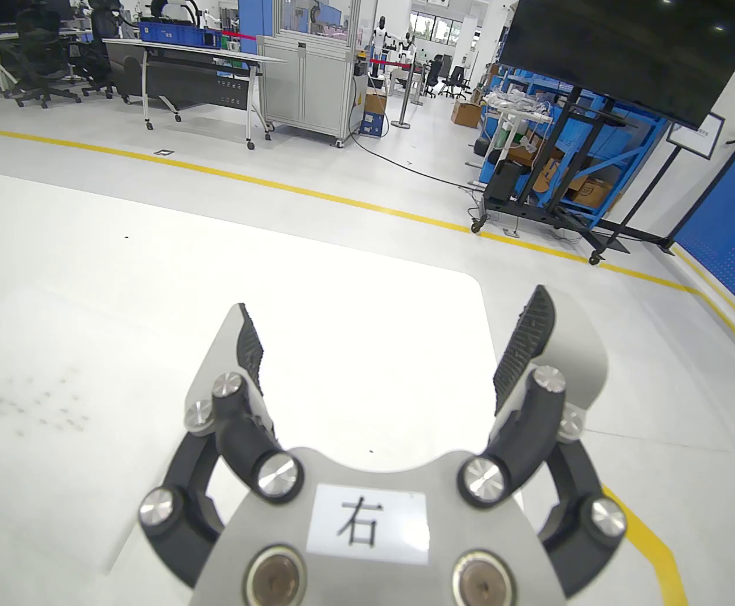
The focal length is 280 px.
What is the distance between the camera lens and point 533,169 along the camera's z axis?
185.6cm

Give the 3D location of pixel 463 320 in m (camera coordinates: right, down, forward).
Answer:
(0.144, 0.026, 0.411)

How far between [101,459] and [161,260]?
10.60 inches

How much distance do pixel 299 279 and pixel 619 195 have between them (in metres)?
2.821

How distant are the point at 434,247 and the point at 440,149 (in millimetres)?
2100

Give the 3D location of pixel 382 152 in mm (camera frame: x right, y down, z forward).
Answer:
(170, -1561, 2823)

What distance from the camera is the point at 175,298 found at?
1.164ft

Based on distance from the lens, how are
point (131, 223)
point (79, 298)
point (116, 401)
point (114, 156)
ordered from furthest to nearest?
1. point (114, 156)
2. point (131, 223)
3. point (79, 298)
4. point (116, 401)

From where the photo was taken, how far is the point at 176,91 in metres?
2.347

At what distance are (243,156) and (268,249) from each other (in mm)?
2331

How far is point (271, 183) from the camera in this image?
2.039 meters

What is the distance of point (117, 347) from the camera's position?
298 millimetres

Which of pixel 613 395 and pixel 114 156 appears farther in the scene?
pixel 114 156

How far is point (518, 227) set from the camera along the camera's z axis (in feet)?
7.060

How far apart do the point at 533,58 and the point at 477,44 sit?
4.695m

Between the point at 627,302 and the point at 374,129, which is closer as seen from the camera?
the point at 627,302

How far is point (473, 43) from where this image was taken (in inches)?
179.91

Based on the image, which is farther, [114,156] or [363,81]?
[363,81]

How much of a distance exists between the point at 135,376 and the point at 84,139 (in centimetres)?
324.4

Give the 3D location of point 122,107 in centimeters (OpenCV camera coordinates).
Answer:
(-271.6, -215.7, 275.7)

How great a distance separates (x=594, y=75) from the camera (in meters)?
1.215

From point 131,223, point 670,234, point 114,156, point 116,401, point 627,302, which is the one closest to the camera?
point 116,401

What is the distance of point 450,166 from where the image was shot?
287.1 centimetres
